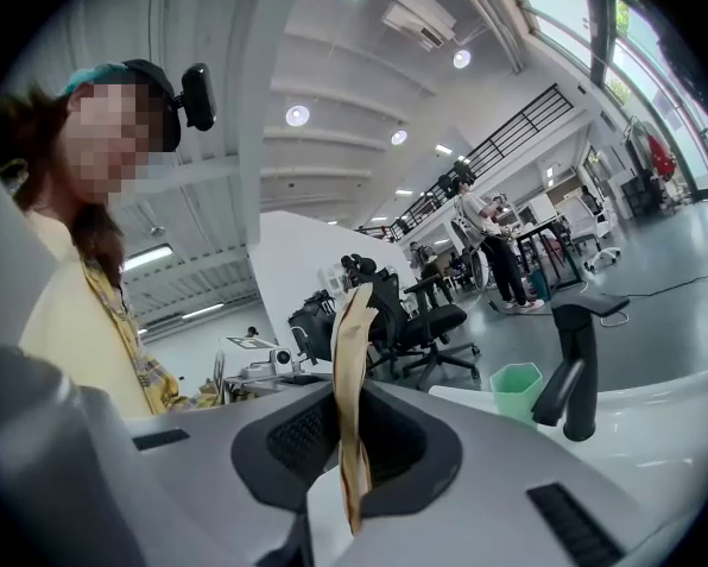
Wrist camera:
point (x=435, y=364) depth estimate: 122 centimetres
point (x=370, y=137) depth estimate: 532 centimetres
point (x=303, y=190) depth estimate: 638 centimetres
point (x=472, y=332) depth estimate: 175 centimetres
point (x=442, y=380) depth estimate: 116 centimetres
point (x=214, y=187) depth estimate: 161 centimetres
